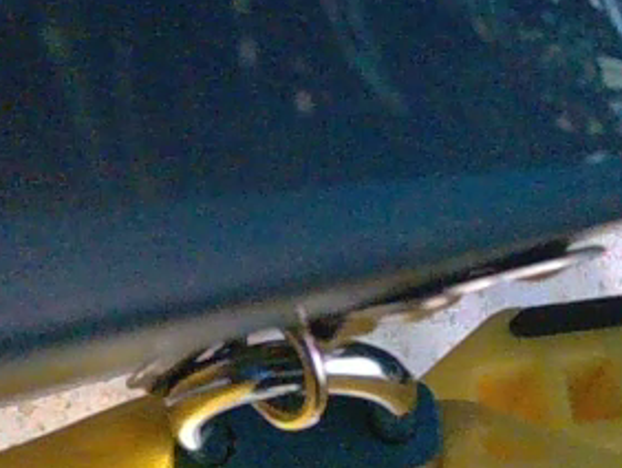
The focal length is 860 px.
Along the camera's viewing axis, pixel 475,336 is 137 mm out.
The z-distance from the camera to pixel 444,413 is 87 mm.
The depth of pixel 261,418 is 84 mm.
